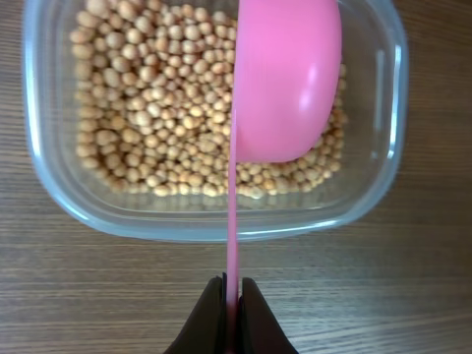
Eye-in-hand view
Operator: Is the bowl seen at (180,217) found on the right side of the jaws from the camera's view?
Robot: No.
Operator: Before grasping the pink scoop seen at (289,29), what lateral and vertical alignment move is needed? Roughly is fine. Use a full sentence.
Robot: Depth aside, aligning with the pink scoop seen at (289,29) needs a move of 2 cm right and 7 cm up.
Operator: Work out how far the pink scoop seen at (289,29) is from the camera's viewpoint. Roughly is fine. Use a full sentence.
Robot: From the look of it, the pink scoop seen at (289,29) is 11 cm from the camera.
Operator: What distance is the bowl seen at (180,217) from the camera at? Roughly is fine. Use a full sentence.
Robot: The estimated depth of the bowl seen at (180,217) from the camera is 14 cm.
